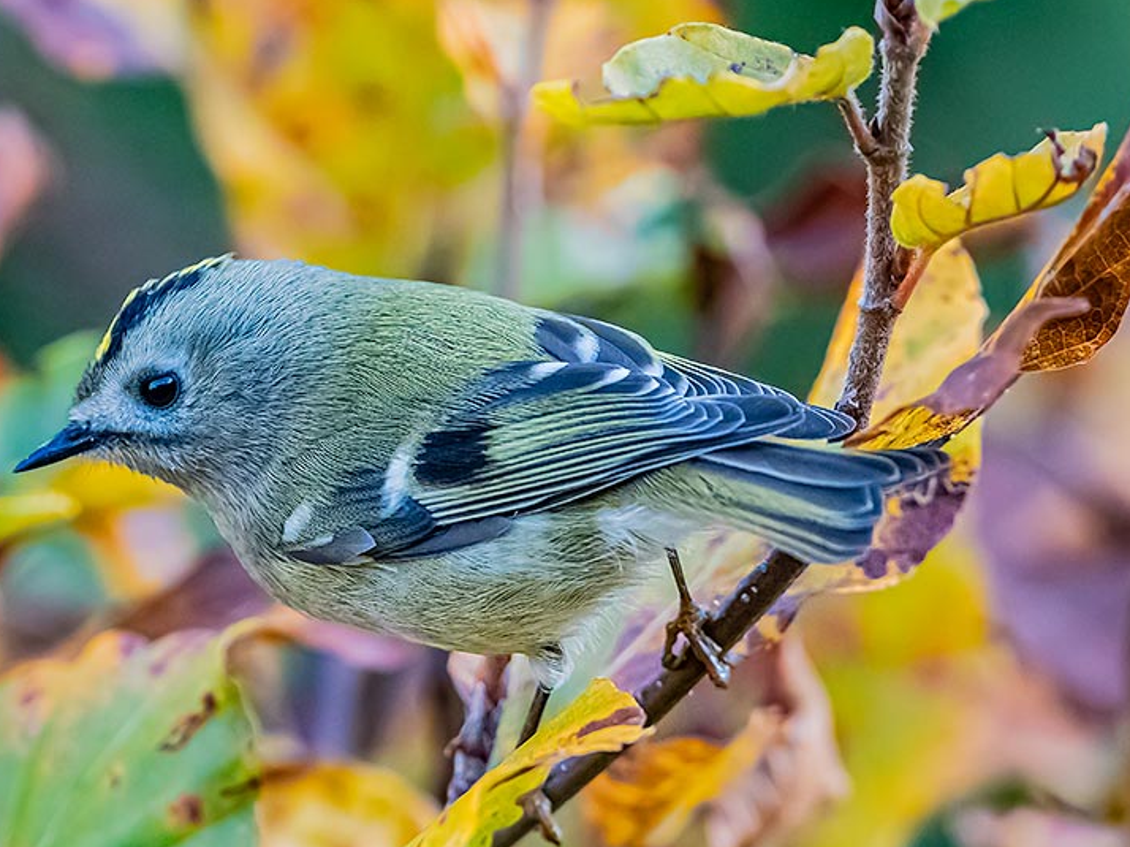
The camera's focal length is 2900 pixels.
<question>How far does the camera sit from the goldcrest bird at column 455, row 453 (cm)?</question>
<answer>Close to 26.7cm.</answer>
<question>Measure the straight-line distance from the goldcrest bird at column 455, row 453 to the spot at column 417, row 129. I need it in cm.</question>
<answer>Straight line: 5.3cm.</answer>
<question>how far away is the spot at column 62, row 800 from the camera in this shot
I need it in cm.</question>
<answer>Its depth is about 24.6cm.</answer>
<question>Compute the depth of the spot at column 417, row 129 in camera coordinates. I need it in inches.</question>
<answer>Roughly 12.1in.</answer>
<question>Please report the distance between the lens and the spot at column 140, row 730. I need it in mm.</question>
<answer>245mm, roughly.</answer>
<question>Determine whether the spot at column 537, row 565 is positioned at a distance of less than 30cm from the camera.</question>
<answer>Yes</answer>
